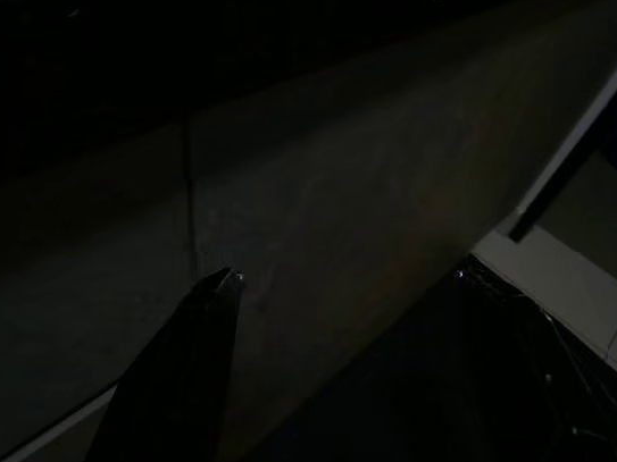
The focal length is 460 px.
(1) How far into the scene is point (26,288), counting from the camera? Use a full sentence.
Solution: In this image, the depth of point (26,288) is roughly 7.4 in.
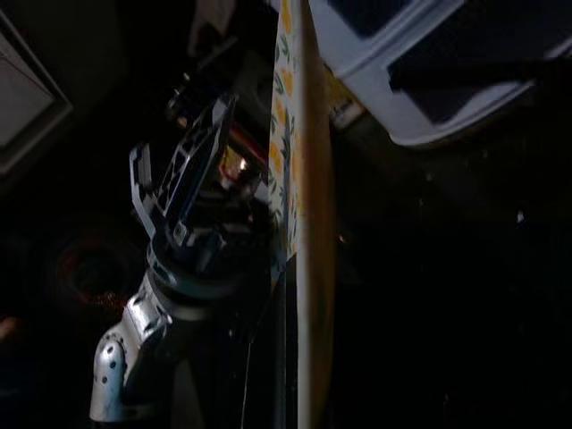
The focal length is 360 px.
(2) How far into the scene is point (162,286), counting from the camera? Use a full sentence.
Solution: In this image, the depth of point (162,286) is roughly 9.6 in.
